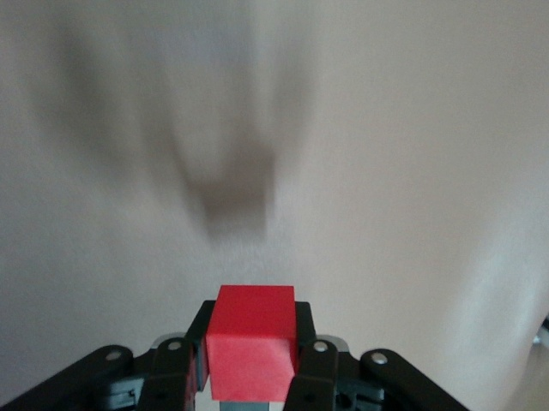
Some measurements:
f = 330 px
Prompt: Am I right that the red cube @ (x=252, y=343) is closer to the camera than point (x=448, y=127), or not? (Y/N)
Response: Y

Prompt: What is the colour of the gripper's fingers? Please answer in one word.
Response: Black

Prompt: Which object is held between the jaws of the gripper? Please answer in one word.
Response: Cube

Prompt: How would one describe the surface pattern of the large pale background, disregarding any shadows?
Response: Plain, without a pattern

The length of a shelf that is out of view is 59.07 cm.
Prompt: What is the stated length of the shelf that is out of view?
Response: The stated length of the shelf is 59.07 cm.

